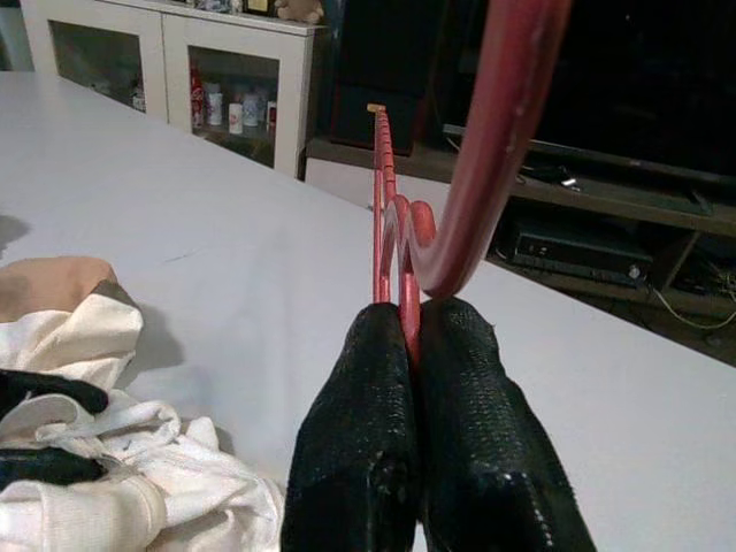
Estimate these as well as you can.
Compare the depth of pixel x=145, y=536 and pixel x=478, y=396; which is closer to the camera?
Pixel x=478, y=396.

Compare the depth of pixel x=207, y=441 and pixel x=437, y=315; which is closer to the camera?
Pixel x=437, y=315.

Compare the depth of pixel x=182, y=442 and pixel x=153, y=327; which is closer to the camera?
Pixel x=182, y=442.

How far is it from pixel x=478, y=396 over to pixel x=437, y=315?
Roughly 20 mm.

